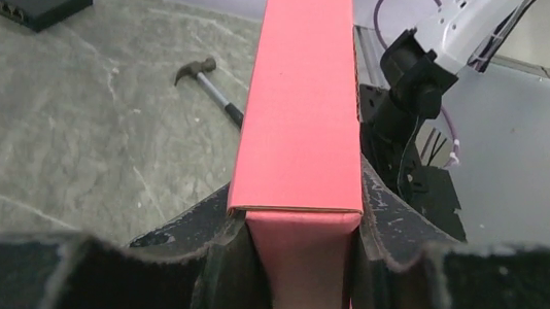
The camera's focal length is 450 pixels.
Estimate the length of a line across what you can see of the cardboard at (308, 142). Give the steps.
Real size ≈ 2.5 cm
Edges: (239, 144), (358, 142)
Size in pixels = sqrt((358 - 239)^2 + (144 - 142)^2) = 119 px
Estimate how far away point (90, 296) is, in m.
0.037
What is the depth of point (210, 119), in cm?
54.0
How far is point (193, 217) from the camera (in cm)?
8.7
